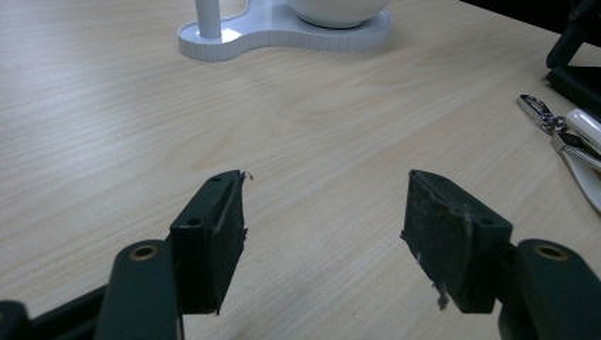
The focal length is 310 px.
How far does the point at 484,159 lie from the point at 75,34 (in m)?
0.367

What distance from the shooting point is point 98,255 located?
0.136 m

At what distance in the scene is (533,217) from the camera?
0.178 meters

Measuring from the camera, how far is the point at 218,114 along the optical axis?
220 millimetres

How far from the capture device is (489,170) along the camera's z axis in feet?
0.670

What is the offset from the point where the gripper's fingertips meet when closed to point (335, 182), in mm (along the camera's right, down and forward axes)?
(11, 0, 70)

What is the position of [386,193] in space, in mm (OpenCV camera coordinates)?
(50, 14, 181)

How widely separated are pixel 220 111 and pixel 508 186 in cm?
19.9

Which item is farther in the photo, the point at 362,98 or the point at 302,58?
the point at 302,58

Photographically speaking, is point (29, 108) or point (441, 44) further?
point (441, 44)

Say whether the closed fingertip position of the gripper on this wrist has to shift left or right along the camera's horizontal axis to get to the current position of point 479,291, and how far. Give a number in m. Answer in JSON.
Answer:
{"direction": "right", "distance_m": 0.032}

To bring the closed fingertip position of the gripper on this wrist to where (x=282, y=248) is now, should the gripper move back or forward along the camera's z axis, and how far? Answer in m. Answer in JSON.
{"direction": "forward", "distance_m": 0.035}

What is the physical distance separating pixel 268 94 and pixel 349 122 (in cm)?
6.9

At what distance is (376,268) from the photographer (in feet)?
0.477

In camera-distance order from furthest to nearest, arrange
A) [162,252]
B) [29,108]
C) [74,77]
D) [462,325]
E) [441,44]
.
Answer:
[441,44], [74,77], [29,108], [462,325], [162,252]

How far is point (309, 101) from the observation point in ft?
0.797

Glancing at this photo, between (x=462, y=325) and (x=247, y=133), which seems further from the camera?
(x=247, y=133)

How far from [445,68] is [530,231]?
0.648ft

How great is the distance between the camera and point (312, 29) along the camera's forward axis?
313 millimetres

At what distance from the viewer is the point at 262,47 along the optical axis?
1.001ft

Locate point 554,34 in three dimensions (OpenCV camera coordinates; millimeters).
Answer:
(348, -186, 418)

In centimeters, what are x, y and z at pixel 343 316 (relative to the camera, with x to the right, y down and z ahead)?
(1.8, 6.1, 12.8)

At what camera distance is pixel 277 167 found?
7.37 inches

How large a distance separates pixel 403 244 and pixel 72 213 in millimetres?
165

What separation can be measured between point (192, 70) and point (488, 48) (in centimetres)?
33.5

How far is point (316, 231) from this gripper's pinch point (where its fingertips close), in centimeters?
5.0

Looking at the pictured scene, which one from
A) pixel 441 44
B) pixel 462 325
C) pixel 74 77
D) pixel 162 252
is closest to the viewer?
pixel 162 252
